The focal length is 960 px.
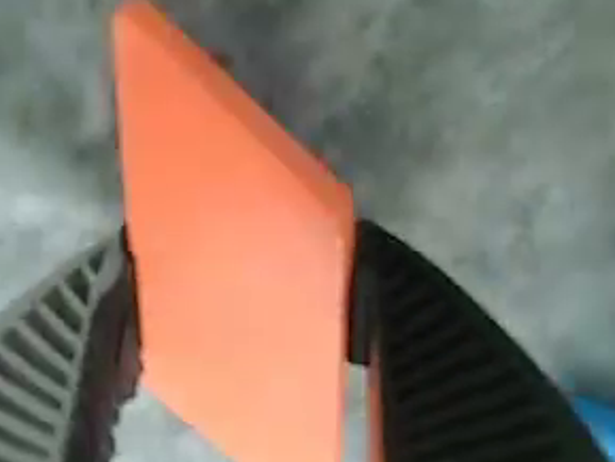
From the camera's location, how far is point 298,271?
114 mm

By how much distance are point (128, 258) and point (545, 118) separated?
5.6cm

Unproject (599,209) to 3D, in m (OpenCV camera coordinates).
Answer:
(0.040, -0.003, 0.133)

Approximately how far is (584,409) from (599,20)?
0.064 metres

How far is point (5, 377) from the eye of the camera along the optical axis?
0.099m

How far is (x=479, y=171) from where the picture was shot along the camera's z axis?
128 millimetres

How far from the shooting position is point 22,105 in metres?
0.114

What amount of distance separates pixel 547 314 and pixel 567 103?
3.5 centimetres

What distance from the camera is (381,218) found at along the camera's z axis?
13.1 centimetres

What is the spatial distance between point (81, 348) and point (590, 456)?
0.170 feet

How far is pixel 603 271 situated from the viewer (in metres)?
0.140

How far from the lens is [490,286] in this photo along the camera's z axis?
14.0cm

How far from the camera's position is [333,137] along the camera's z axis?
0.401ft

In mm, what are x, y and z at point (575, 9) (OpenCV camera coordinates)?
(32, -27, 115)

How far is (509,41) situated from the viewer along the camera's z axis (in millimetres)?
117

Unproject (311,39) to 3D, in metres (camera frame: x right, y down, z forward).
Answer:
(0.001, -0.023, 0.114)
